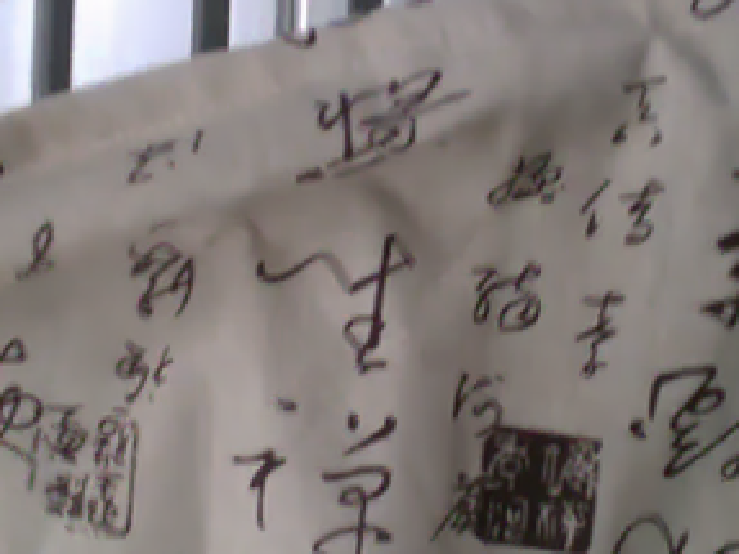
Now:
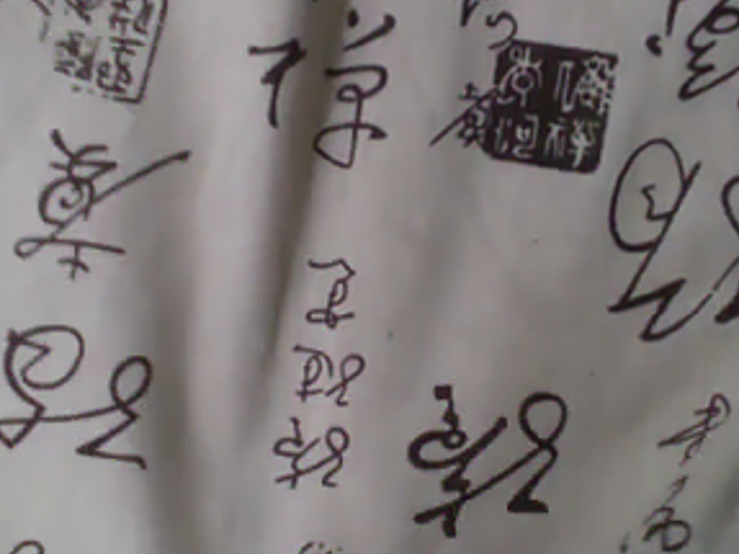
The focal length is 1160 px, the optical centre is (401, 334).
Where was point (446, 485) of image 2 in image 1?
out of view
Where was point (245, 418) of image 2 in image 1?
out of view
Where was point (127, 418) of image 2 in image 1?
out of view
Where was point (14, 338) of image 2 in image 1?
out of view
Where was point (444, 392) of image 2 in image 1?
out of view
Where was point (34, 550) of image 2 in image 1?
out of view
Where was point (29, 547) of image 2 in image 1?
out of view
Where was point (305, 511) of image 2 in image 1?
out of view
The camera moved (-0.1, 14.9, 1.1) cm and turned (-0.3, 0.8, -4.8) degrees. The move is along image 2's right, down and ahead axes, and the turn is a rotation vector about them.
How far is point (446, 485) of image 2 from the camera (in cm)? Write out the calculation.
In image 1: out of view, so can't triangulate
Depth: about 28.6 cm
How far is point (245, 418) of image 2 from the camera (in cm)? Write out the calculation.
In image 1: out of view, so can't triangulate
Depth: about 28.5 cm
